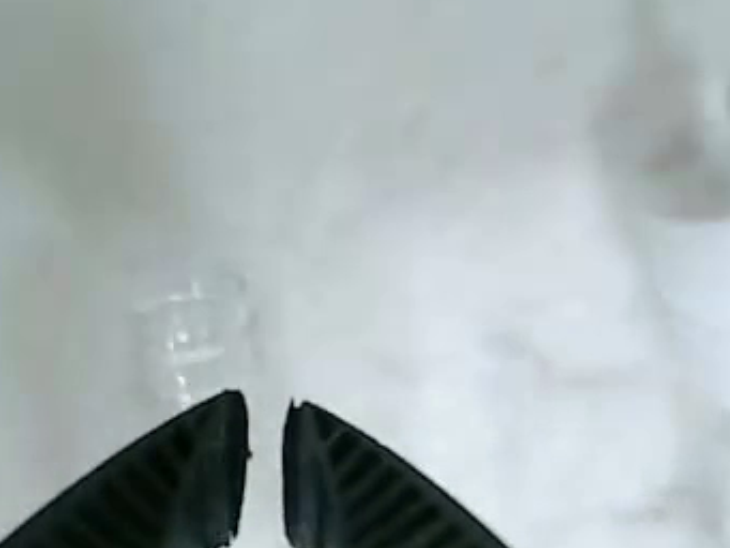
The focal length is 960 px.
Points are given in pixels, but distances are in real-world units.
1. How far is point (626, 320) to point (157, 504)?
3.8 inches.
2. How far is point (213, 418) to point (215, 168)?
1.7 inches.
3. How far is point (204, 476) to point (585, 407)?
3.4 inches.
